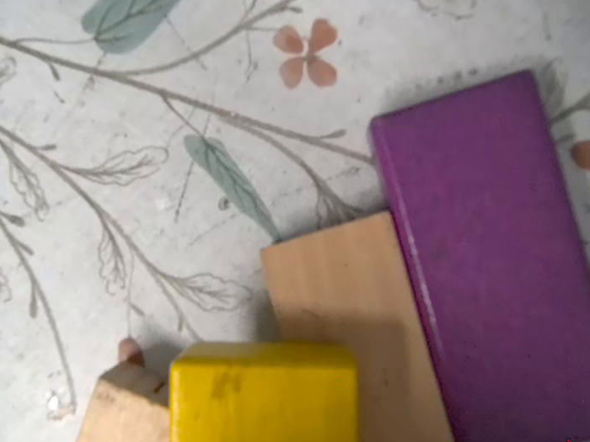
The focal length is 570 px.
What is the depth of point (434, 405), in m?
0.096
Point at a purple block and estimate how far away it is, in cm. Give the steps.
Position in the image: (489, 235)
Opposite edges: (414, 295), (583, 248)
Apparent span = √((583 - 414)² + (295 - 248)²) = 175 px
Physical span ≈ 2.8 cm
Distance = focal length · physical span / apparent span = 570 · 2.8 / 175 = 9.1 cm
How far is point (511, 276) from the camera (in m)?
0.094
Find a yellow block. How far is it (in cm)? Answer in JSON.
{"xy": [264, 403], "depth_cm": 8.4}
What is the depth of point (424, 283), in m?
0.096
